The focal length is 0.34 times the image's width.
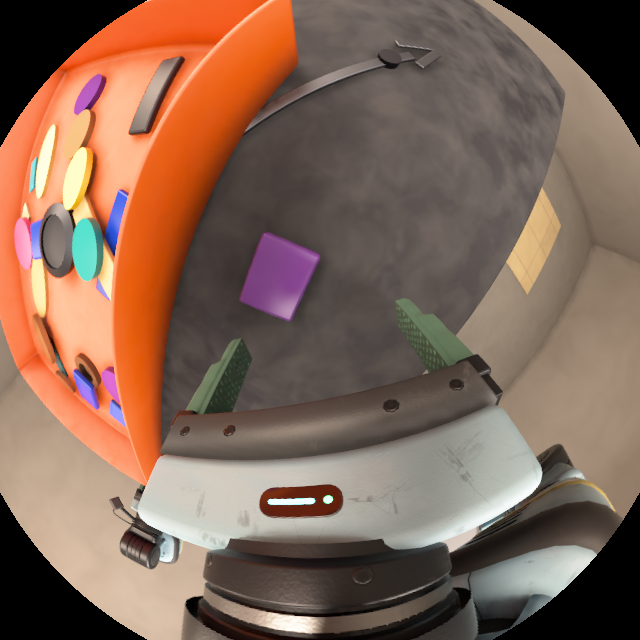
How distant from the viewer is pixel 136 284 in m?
0.102

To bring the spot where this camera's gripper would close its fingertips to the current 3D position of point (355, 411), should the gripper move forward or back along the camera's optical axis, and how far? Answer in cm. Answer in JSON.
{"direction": "back", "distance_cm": 9.5}

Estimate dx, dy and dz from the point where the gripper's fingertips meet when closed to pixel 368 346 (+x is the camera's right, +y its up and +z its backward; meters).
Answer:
(0.047, -0.017, -0.052)

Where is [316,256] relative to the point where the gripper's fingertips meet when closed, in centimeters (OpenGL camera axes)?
(-0.2, 5.5, -0.5)

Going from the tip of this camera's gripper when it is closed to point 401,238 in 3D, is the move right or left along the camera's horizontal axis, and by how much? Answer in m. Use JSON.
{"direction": "right", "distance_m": 0.067}

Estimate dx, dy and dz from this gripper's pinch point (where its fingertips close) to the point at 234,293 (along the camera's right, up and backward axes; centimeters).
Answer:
(-7.3, 3.1, -2.6)

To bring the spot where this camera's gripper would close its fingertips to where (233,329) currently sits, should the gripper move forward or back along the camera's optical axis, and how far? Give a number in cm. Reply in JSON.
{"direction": "forward", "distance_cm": 4.2}

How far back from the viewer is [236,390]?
0.125 metres

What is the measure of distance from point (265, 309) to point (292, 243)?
0.058 meters

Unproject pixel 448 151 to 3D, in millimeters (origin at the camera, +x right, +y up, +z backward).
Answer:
(109, 143, -124)

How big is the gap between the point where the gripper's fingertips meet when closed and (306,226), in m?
0.080

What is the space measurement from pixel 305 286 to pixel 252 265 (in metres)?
0.045

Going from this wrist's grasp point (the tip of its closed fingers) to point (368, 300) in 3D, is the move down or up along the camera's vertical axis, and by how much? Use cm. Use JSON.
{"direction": "up", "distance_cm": 2.5}

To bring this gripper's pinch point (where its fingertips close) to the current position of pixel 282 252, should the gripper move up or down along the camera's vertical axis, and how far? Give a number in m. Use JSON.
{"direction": "up", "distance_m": 0.058}

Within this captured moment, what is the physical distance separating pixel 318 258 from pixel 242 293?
6.7 cm

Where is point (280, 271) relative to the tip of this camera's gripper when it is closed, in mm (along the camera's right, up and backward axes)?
(-29, 45, -9)

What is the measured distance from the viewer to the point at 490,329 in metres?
1.065

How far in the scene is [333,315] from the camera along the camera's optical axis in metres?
0.190

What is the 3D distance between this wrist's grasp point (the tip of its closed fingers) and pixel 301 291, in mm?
38

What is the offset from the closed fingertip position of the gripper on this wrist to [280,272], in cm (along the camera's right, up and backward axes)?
(-2.9, 4.4, -1.0)
